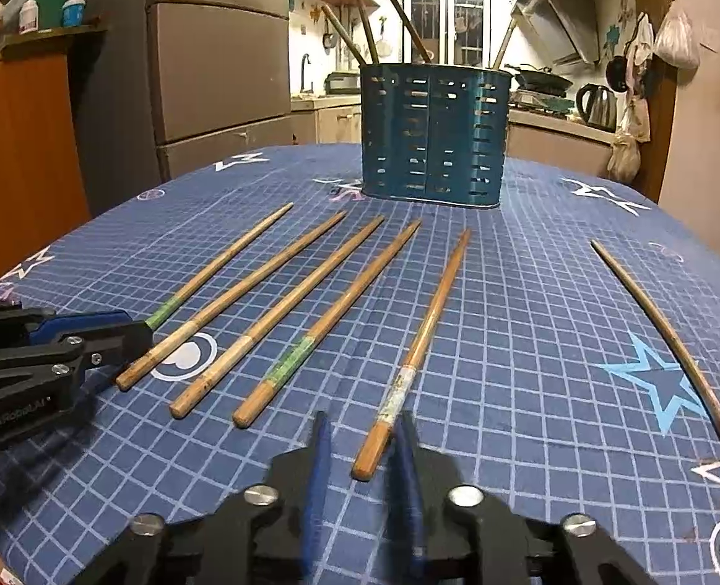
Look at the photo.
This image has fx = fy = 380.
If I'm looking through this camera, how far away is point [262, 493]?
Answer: It's 3 inches away.
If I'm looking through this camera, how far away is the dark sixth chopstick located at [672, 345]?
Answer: It's 6 inches away.
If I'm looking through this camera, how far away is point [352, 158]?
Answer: It's 23 inches away.
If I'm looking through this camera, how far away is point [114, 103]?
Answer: It's 28 inches away.
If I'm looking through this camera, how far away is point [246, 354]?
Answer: It's 7 inches away.
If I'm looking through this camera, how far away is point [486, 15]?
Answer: It's 101 inches away.
